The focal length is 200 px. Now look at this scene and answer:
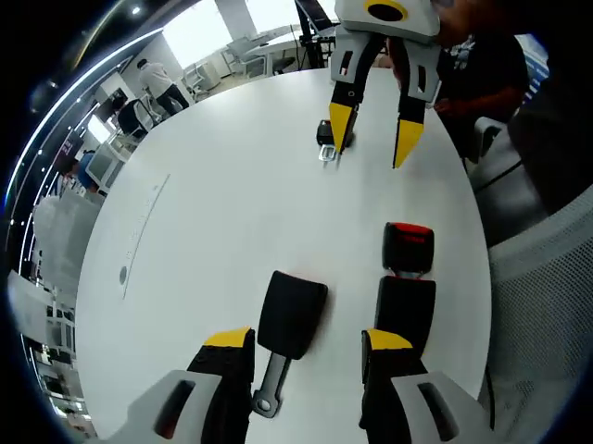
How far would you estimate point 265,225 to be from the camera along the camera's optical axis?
0.23 metres

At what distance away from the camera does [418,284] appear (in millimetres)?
138

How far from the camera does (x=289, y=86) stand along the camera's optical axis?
0.41 m

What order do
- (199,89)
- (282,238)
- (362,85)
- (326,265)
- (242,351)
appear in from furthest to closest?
(199,89)
(282,238)
(326,265)
(362,85)
(242,351)

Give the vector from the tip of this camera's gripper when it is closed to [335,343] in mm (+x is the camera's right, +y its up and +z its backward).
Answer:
(26, -44, -47)

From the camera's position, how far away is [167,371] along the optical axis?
0.17 m

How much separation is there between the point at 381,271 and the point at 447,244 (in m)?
0.09

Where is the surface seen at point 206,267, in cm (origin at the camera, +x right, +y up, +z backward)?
(-12.6, -4.2, -22.7)

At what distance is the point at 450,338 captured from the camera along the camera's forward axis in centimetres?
13.4

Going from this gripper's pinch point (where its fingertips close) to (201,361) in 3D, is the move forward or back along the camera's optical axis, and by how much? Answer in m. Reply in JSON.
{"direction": "back", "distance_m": 0.054}

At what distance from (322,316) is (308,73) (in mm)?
617

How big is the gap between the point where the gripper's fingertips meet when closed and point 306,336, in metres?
0.05

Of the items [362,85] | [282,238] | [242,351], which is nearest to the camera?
[242,351]

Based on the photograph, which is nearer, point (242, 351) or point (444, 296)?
point (242, 351)

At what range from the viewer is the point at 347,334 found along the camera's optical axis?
0.16 meters

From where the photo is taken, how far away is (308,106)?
33.3 cm

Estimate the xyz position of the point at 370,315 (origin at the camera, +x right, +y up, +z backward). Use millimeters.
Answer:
(62, -76, -167)

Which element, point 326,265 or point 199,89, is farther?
point 199,89

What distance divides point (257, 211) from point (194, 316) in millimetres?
160

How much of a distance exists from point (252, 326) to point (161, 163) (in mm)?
483

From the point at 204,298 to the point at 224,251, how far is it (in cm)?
6.6

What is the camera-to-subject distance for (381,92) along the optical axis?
0.32 meters

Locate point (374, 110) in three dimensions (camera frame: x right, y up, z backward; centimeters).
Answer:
(12.9, 22.8, -29.0)

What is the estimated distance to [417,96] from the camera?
11.3 cm

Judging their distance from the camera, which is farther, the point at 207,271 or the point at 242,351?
the point at 207,271

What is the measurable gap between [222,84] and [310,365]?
152.96 inches

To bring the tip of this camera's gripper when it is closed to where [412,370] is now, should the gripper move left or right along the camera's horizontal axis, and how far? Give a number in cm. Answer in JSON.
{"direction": "right", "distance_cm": 4.1}
